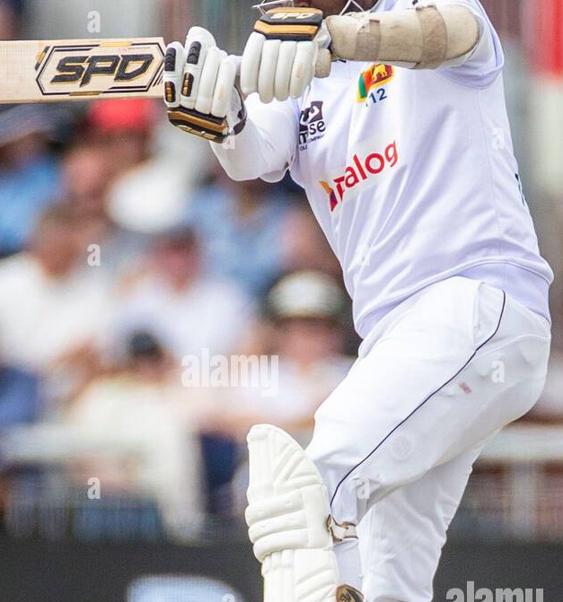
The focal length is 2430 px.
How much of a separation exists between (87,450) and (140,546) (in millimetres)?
564

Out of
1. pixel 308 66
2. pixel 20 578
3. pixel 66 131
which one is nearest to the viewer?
pixel 308 66

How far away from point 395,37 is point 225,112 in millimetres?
522

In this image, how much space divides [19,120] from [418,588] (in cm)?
640

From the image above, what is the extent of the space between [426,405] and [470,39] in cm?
94

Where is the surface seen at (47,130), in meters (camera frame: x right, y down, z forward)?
(-1.21, -0.88, 12.54)

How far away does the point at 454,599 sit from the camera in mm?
10384

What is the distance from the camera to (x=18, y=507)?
35.3ft

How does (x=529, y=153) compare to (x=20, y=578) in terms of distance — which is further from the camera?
(x=529, y=153)

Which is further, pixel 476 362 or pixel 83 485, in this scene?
pixel 83 485

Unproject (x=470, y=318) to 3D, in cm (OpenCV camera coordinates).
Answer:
(49, 4, 630)

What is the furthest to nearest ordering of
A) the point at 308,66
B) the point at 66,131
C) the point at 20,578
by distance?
the point at 66,131 → the point at 20,578 → the point at 308,66

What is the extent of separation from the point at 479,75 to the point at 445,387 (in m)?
0.83

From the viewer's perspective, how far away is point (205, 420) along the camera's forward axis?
10951 millimetres

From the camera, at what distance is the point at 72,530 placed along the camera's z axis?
10720 mm

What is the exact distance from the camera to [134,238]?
12.0 metres

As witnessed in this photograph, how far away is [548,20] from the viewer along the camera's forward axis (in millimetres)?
12944

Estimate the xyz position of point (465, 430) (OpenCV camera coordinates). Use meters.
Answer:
(0.48, 0.34, 6.37)

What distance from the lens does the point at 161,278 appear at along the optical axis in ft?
38.5

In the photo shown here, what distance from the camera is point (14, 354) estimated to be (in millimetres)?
11539

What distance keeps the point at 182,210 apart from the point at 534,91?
2120 millimetres

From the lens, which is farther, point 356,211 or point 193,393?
point 193,393

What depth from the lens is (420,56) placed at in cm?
610
